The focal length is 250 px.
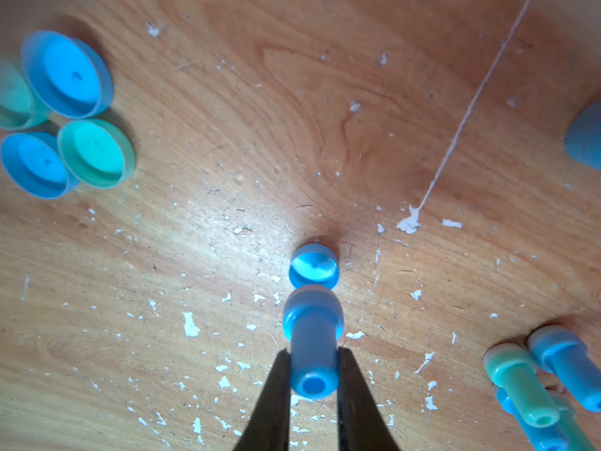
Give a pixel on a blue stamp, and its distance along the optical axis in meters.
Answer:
(313, 335), 0.092 meters

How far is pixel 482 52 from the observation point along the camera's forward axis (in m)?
0.089

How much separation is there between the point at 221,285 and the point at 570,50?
0.595ft

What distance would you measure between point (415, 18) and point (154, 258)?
6.14 inches

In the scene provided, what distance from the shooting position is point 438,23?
0.087 metres

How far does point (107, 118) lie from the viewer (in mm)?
111

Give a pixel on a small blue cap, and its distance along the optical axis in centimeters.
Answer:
(314, 267), 12.6 centimeters

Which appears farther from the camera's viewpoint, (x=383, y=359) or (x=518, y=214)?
(x=383, y=359)

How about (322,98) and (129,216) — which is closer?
(322,98)

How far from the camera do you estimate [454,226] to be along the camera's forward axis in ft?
0.394

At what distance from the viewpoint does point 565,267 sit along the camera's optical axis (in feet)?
0.414

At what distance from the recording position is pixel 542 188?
109mm

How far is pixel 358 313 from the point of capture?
148mm

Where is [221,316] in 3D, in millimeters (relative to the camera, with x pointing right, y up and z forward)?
(-47, -51, 156)

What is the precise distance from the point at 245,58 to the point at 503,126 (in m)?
0.108

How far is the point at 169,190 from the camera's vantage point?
12.3 centimetres

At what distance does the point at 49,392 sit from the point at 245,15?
27.0 cm

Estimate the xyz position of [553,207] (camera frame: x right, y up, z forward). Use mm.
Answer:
(121, 8, 113)
